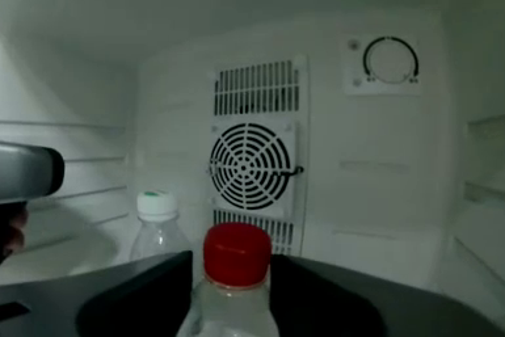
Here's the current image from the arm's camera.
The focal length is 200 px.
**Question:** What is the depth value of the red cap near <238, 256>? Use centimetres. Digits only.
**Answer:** 7.4

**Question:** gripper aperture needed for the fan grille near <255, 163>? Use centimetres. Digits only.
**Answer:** 7.9

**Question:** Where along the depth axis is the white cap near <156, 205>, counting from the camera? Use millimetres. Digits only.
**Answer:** 137

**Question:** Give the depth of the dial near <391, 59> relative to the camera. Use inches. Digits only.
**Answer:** 4.9

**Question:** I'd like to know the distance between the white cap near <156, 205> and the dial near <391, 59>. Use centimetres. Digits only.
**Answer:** 21.6

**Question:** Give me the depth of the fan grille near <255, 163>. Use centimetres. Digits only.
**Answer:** 17.2

